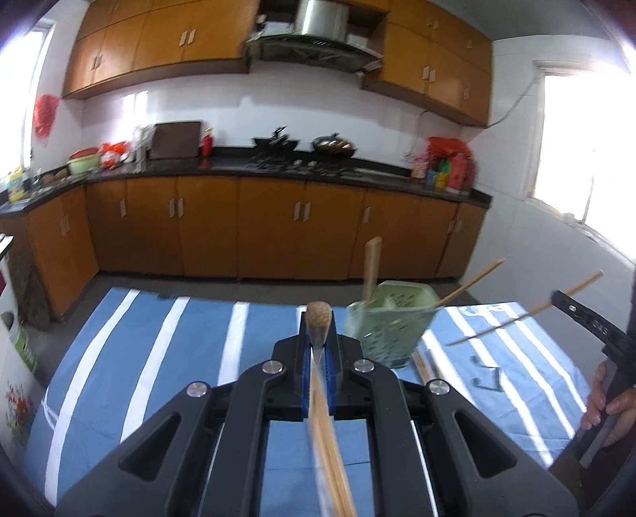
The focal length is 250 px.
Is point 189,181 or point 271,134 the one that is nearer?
point 189,181

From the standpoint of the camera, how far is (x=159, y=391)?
0.891ft

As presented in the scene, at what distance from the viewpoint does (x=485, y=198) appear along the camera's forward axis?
5.645 ft

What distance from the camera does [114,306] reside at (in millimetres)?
388

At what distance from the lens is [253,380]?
68mm

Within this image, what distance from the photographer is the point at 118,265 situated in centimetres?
134.2

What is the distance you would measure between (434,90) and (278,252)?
1.70 meters

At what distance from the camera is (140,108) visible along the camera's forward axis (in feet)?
4.35

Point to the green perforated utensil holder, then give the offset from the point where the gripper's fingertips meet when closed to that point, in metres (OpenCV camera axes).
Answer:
(387, 330), offset (0.104, 0.070, 0.211)

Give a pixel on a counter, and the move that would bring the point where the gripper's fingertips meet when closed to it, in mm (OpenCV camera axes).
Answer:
(278, 167), offset (-239, -591, 1265)

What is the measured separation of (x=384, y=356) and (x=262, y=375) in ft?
1.18

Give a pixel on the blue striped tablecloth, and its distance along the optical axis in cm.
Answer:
(158, 358), 32.4 cm

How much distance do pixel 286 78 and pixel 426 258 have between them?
1.81 metres

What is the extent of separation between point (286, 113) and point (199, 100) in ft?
2.33

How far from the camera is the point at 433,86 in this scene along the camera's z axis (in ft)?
4.45

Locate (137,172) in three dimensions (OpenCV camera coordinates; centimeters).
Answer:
(-111.9, -54.4, 114.0)

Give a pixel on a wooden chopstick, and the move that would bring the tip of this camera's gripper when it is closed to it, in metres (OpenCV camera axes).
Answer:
(318, 318), offset (0.000, -0.014, -0.044)

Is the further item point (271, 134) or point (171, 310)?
point (271, 134)

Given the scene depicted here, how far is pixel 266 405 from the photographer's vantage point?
2.43 inches

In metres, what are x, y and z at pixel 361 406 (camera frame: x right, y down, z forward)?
(0.013, 0.044, 0.063)

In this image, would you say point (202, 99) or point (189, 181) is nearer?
point (189, 181)

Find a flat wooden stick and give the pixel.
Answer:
[371,266]
